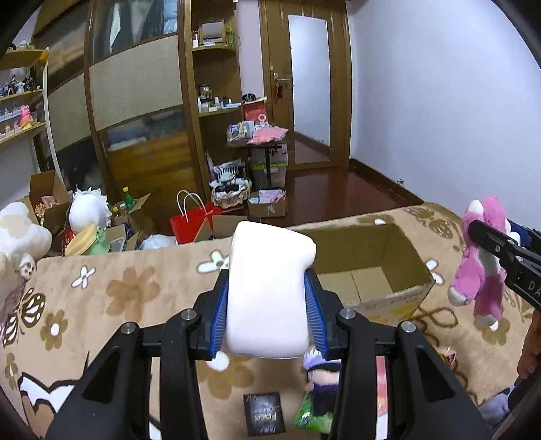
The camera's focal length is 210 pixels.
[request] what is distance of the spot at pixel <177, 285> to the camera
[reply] about 37 cm
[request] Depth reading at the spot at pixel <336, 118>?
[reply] about 185 cm
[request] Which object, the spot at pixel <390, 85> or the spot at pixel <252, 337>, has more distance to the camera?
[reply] the spot at pixel <390, 85>
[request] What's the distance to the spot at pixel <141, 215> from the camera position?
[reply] about 103 cm
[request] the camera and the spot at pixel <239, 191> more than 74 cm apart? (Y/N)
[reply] Y
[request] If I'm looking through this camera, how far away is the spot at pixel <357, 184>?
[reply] about 180 cm
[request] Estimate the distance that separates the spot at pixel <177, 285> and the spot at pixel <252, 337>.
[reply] about 34 cm
